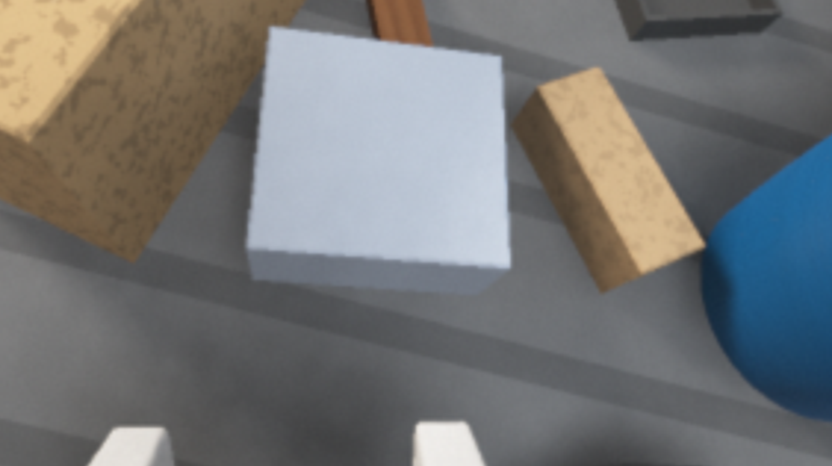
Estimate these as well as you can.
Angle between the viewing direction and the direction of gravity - 25°
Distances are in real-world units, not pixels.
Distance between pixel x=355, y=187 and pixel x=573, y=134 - 2.6in
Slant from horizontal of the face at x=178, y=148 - 90°
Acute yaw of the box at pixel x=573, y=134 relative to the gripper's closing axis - 67°
